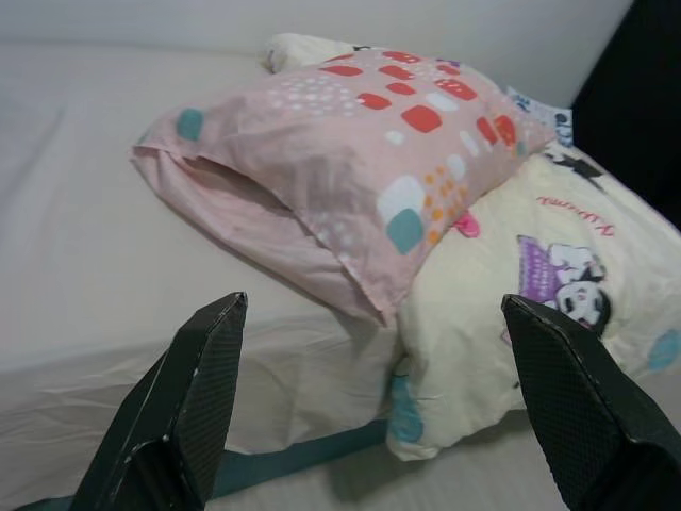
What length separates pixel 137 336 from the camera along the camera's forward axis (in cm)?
41.3

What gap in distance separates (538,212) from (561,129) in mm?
457

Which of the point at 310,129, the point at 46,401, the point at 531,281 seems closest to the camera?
the point at 46,401

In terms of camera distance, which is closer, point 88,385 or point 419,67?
point 88,385

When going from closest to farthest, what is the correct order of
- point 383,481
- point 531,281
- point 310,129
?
point 310,129, point 531,281, point 383,481

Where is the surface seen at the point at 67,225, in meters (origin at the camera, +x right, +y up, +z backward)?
(-0.344, 0.028, -0.488)

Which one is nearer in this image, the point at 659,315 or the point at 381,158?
the point at 381,158

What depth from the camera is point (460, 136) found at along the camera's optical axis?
587 millimetres

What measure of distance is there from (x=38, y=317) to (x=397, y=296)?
0.367 metres

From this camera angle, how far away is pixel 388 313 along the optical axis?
46.0cm

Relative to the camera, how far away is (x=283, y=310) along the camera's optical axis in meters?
0.466

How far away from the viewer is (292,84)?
22.23 inches

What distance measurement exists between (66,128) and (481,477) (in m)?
0.967

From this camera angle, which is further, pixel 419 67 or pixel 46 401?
pixel 419 67

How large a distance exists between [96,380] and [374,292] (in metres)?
0.291

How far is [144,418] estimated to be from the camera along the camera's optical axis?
0.067m

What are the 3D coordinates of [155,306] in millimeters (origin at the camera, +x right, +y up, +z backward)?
(-212, -60, -438)

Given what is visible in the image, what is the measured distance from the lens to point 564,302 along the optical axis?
61.8cm

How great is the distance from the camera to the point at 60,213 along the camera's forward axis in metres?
0.498

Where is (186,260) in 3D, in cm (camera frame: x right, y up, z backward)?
(-19.6, -1.3, -48.2)

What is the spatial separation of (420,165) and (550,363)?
17.36 inches

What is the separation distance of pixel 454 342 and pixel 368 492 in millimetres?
442

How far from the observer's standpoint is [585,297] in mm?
642
